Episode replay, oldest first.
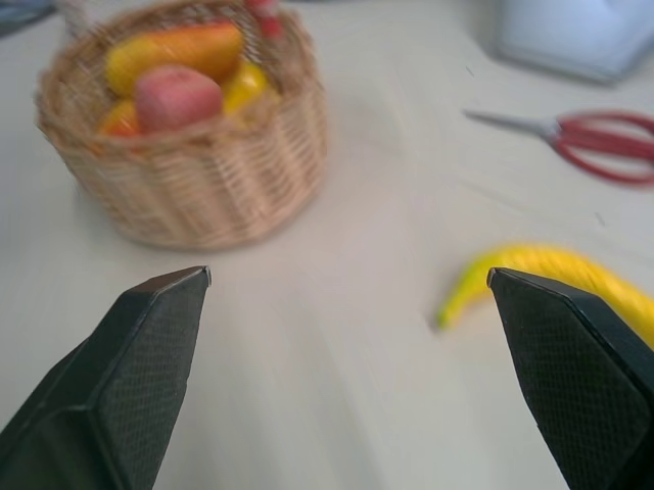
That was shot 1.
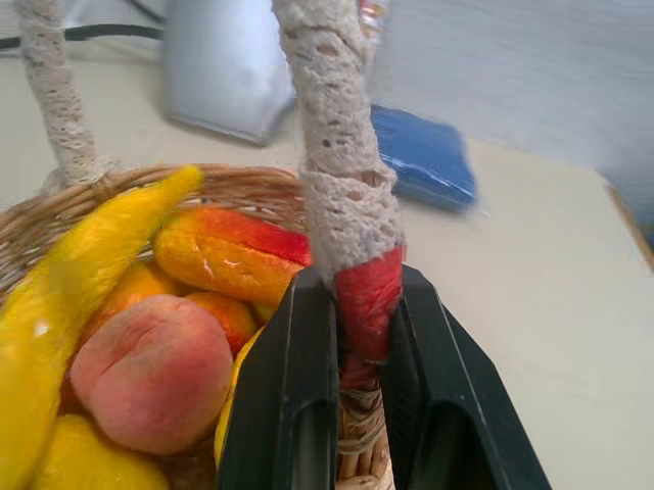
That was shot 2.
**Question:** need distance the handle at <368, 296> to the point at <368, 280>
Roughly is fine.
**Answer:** approximately 3 millimetres

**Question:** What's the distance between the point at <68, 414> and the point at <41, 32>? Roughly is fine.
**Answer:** approximately 150 millimetres

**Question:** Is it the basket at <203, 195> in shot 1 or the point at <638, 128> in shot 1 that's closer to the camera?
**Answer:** the basket at <203, 195> in shot 1

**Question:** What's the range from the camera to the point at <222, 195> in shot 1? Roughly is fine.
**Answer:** approximately 258 millimetres

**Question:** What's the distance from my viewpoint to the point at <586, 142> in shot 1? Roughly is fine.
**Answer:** approximately 342 millimetres

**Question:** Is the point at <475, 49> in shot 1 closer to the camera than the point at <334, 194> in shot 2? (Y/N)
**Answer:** N

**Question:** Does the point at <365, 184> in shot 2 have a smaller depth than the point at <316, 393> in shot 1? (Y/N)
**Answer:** Y

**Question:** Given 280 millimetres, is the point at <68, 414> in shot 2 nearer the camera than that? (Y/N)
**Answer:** Y

